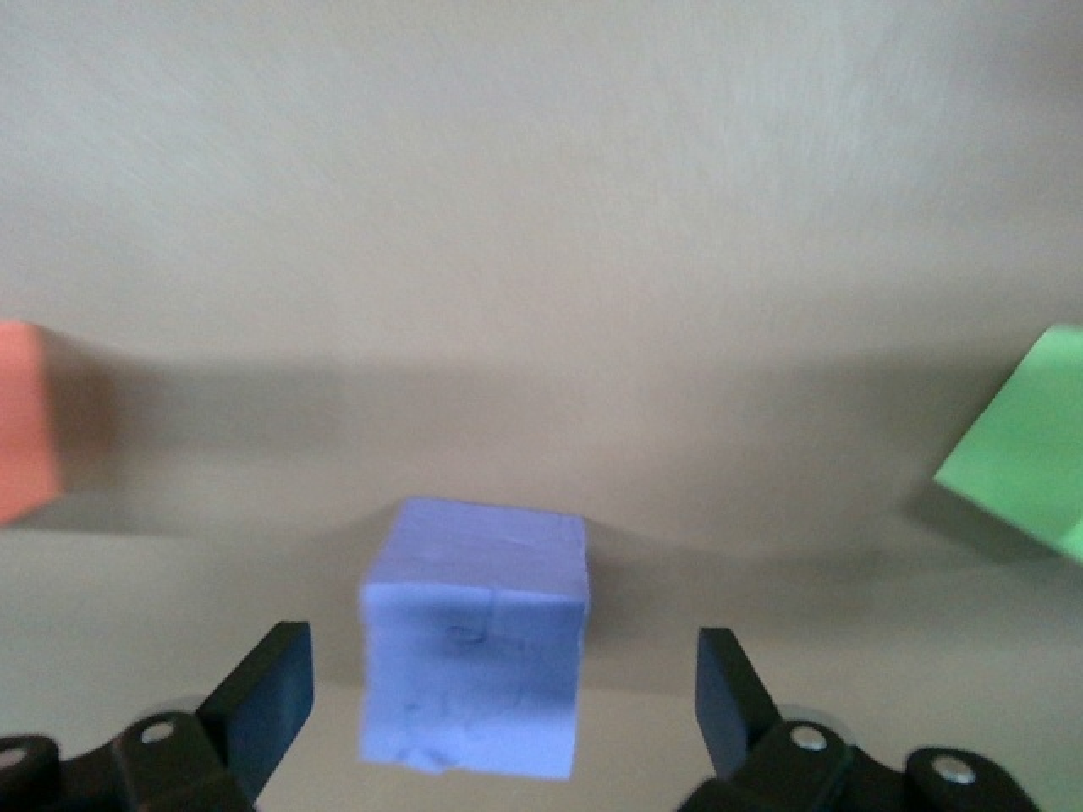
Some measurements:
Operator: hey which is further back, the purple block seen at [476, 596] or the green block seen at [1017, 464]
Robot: green block
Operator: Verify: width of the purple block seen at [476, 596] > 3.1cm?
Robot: yes
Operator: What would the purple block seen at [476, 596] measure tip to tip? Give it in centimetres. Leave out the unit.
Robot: 7.8
